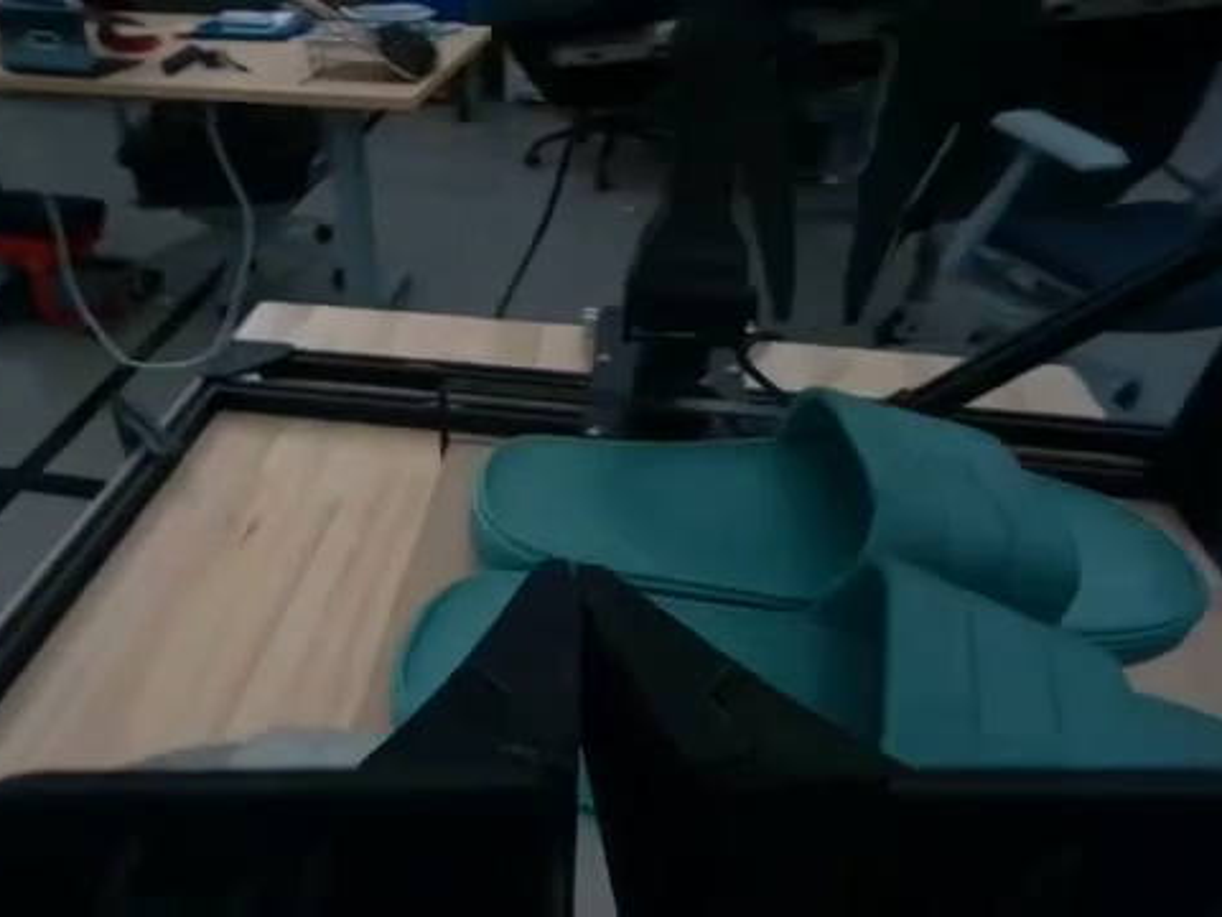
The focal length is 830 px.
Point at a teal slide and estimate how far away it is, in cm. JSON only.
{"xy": [737, 520], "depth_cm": 31.1}
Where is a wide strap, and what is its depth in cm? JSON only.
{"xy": [963, 520], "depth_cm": 27.1}
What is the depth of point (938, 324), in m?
2.166
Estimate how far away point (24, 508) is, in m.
1.892
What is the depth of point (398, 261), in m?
2.871
